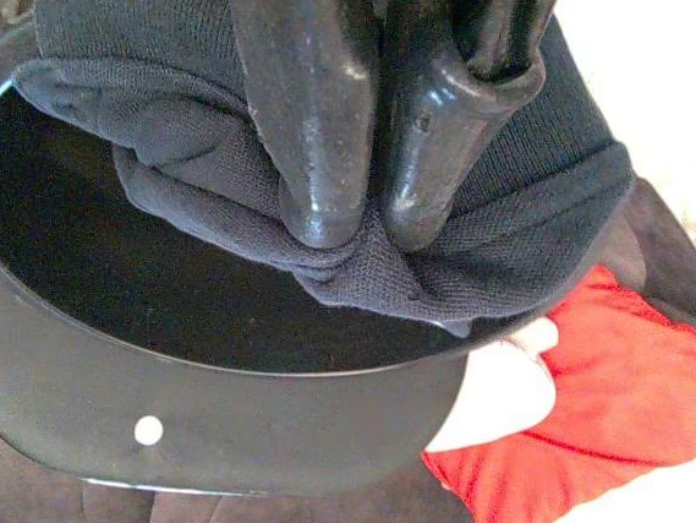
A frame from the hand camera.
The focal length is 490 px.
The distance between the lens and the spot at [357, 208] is 78 mm.
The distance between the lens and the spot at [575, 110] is 107 mm.
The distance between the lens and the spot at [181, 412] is 360 mm.
